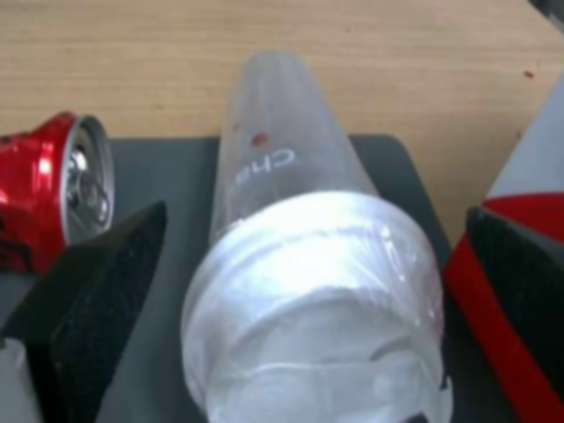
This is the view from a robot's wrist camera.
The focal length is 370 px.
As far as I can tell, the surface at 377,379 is 11.4 cm from the camera.
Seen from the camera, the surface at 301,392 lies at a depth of 11.4 cm.
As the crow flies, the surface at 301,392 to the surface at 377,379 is 2.4 cm.
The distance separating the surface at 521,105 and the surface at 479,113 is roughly 5.6 cm.
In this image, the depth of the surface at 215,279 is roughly 10.3 cm.
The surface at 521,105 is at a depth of 33.3 cm.
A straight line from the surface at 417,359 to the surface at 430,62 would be 29.4 cm long.
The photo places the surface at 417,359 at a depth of 11.0 cm.
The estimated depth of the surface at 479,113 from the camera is 31.3 cm.
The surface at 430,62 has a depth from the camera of 34.7 cm.
